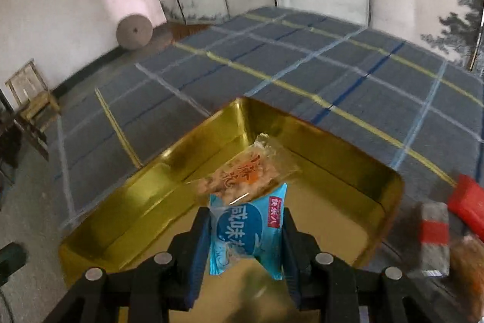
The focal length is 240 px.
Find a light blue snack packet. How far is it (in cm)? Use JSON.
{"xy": [246, 229], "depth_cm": 10.2}
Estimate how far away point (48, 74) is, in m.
2.045
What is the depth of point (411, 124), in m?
0.235
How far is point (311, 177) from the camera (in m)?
0.212
